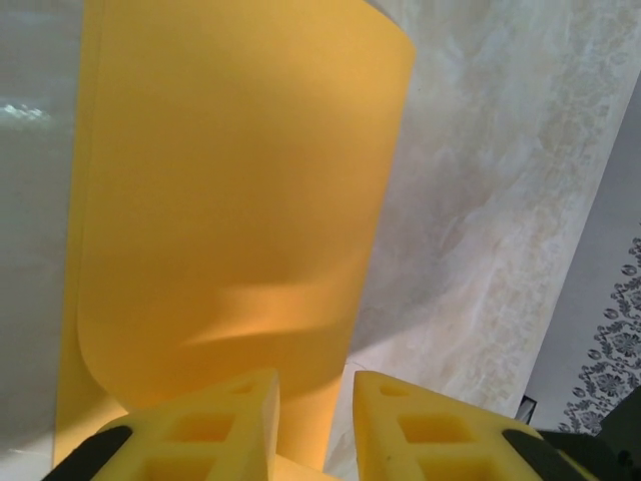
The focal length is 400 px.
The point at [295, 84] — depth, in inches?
The z-distance from the camera to the point at [295, 84] is 3.8 inches.
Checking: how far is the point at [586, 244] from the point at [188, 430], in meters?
Straight-line distance, the point at [586, 244] to the point at [188, 430]: 0.565 meters.
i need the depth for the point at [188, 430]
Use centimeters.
The point at [188, 430] is at a depth of 7.1 centimeters.
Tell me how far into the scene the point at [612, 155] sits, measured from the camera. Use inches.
Seen from the camera, the point at [612, 155] lies at a depth of 18.4 inches.
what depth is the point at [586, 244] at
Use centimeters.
The distance from the camera to the point at [586, 244] is 49.7 centimeters.
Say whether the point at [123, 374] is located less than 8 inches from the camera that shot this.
Yes.
